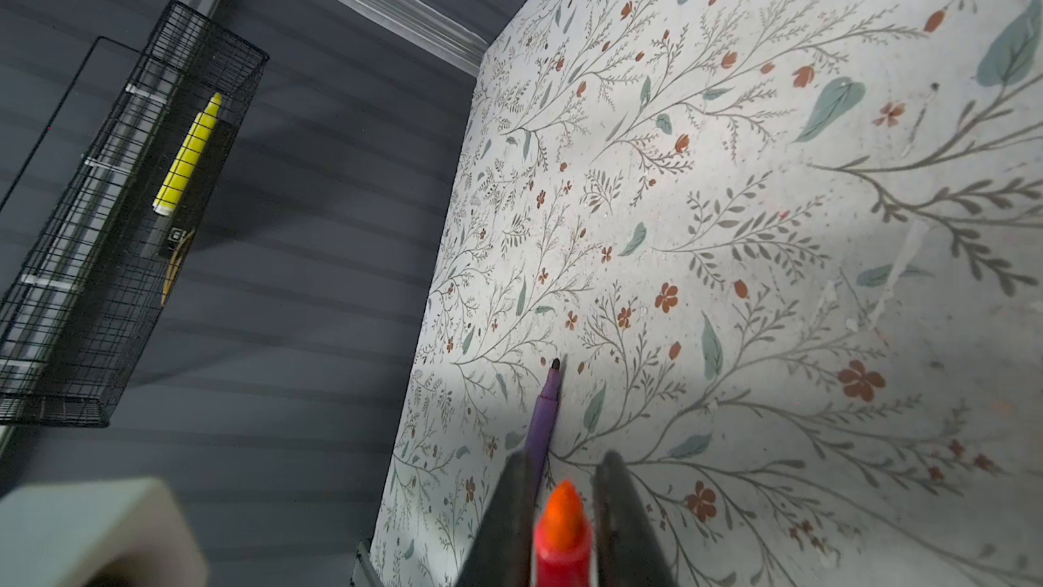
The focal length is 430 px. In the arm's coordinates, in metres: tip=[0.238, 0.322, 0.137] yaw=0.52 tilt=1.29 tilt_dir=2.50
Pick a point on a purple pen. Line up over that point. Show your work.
Purple pen: at (549, 398)
Spot straight below the gripper: (563, 477)
Gap right in the picture ≈ -0.173 m
Gap up in the picture ≈ 0.070 m
Picture right, in the arm's axes = (cos(yaw), sin(yaw)) = (cos(0.52), sin(0.52)) = (0.868, 0.497)
Picture up, in the arm's axes = (-sin(yaw), cos(yaw)) = (-0.497, 0.868)
Move = gap right × picture right + gap up × picture up = -0.173 × (0.868, 0.497) + 0.070 × (-0.497, 0.868) = (-0.185, -0.025) m
Target = tip + move = (0.238, 0.322) + (-0.185, -0.025) = (0.053, 0.297) m
Length of the move = √((-0.185)² + (-0.025)²) = 0.187 m
Lined up before the move (within 0.02 m)? 0.187 ≥ 0.02, so no
